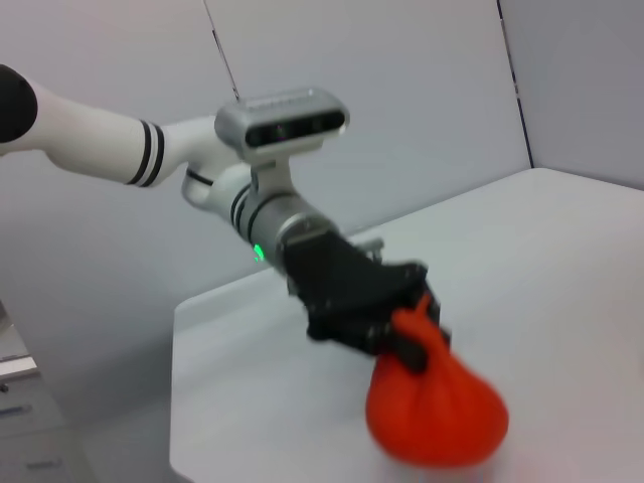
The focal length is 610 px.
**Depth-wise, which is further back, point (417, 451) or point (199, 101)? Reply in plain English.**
Of point (417, 451) and point (199, 101), the one sitting further away is point (199, 101).

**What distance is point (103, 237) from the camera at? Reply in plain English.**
In this image, the depth of point (103, 237) is roughly 83.9 cm.

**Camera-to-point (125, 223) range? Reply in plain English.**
The estimated depth of point (125, 223) from the camera is 84.1 cm.

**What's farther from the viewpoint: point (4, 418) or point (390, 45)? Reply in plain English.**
Between point (4, 418) and point (390, 45), the greater distance from the camera belongs to point (4, 418).

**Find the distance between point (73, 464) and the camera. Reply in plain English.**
From the lens, point (73, 464) is about 156.9 cm away.

